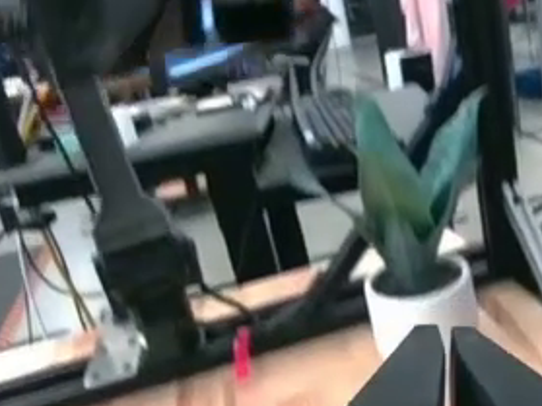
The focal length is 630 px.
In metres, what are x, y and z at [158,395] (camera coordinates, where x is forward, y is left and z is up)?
(0.605, 0.102, -0.180)

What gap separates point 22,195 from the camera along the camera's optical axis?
3.453ft

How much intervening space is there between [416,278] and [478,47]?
20.7cm

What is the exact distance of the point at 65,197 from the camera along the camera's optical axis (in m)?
1.044

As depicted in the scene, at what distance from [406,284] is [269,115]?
55.7 centimetres

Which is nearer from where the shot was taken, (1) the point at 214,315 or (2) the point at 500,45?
(2) the point at 500,45

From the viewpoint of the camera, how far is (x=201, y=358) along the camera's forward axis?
24.59 inches

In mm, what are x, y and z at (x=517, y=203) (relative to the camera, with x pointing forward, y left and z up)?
(599, -247, 1)

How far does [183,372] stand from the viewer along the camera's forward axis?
625 mm

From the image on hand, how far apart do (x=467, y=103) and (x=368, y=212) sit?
125 millimetres

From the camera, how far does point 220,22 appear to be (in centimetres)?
34.9

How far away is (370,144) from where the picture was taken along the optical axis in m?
0.519

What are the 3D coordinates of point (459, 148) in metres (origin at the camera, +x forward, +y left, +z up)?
(0.503, -0.155, 0.045)

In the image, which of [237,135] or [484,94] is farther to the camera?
[237,135]

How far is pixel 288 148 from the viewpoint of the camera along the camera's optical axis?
106.7 centimetres

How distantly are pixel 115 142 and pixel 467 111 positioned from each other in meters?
0.313

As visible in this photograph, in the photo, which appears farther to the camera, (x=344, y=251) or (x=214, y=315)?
(x=214, y=315)

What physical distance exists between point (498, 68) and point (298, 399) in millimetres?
339

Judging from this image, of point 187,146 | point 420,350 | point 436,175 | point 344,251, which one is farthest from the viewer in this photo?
point 187,146

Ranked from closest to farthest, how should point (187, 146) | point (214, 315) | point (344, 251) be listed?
1. point (344, 251)
2. point (214, 315)
3. point (187, 146)

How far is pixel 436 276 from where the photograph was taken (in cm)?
53.8

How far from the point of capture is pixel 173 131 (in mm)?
1007

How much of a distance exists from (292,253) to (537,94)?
3627 mm
